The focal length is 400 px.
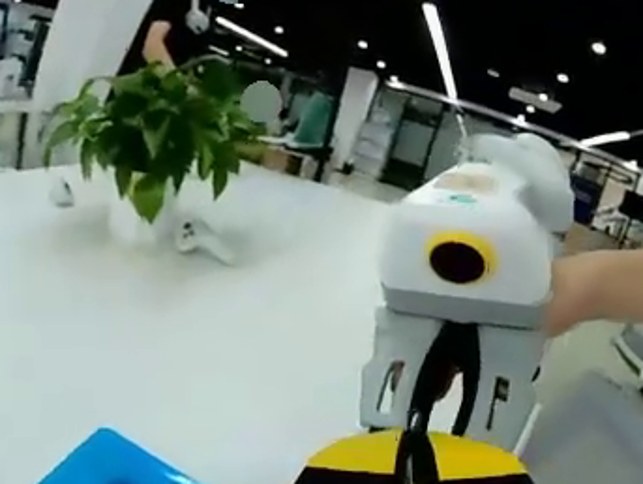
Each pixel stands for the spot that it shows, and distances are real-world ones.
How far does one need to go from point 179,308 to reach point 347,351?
0.777 ft

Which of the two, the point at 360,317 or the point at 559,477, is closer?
the point at 559,477

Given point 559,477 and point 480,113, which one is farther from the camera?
point 480,113

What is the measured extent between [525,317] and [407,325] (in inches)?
2.22

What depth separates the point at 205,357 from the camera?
0.43m

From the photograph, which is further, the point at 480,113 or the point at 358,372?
the point at 480,113

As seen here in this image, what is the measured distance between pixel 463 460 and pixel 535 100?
553.7 centimetres

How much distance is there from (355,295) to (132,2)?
2.97 metres

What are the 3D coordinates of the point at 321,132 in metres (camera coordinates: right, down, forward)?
(-0.013, -0.545, 1.935)

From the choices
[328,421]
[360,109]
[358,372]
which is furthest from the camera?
[360,109]

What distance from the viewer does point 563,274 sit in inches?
7.70

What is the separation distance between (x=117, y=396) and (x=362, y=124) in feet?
18.24

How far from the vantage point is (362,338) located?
0.55 metres

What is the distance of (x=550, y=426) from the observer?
0.919 feet

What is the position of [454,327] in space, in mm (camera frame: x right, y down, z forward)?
(62, 41, 176)

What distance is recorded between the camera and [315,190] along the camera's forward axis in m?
1.58

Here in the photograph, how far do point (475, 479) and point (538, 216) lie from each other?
0.12 m

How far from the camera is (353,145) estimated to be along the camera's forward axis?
18.364 ft

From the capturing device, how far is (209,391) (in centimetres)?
37.8

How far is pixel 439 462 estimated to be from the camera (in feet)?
0.27

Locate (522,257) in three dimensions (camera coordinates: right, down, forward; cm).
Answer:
(7.7, 0.6, 13.8)

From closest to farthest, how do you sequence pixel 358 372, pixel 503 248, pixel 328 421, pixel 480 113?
pixel 503 248 < pixel 328 421 < pixel 358 372 < pixel 480 113

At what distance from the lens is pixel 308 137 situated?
1.90 m
